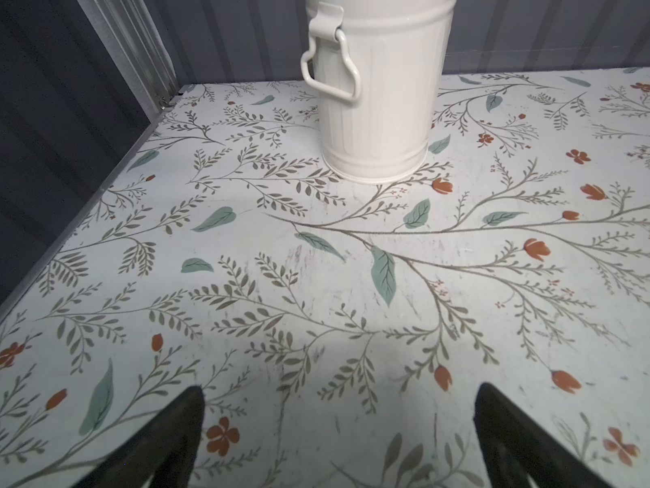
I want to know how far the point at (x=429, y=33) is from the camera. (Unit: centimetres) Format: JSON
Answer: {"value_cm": 14.6}
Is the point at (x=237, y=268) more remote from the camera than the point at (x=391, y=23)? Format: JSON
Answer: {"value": true}
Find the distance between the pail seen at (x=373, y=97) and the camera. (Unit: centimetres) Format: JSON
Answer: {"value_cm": 16.5}
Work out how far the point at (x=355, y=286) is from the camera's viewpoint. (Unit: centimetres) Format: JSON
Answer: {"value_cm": 16.5}
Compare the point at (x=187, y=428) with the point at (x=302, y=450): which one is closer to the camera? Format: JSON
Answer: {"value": "point at (x=187, y=428)"}
